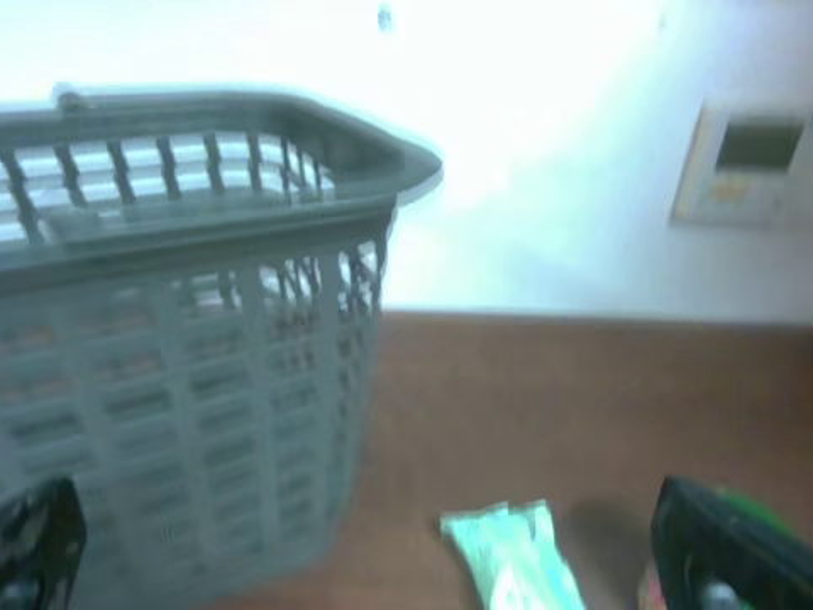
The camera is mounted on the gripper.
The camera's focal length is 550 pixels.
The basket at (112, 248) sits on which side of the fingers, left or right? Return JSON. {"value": "left"}
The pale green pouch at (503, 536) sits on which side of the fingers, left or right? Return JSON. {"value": "right"}
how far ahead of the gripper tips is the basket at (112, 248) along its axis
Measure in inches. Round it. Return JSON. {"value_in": 4}
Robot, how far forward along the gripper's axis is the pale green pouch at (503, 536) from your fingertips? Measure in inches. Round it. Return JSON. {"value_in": 8}
